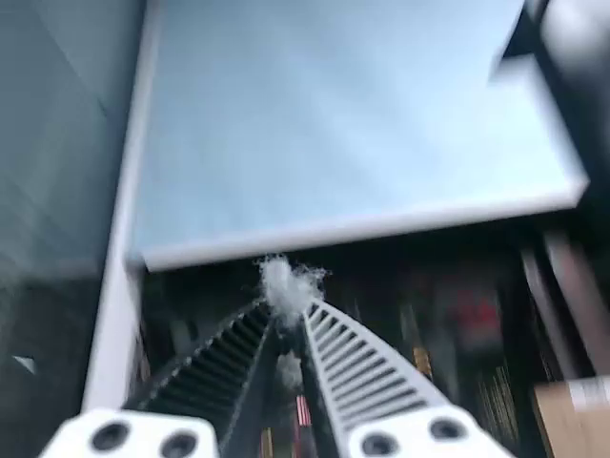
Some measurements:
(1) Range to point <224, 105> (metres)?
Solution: 1.120 m
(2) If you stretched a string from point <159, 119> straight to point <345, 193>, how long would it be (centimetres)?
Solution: 54.5 cm
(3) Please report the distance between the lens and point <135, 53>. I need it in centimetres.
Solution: 121.7 cm
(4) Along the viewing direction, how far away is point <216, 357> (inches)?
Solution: 3.9 in
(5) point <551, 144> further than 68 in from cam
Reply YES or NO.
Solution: NO
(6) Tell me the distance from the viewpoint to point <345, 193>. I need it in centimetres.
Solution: 97.4 cm
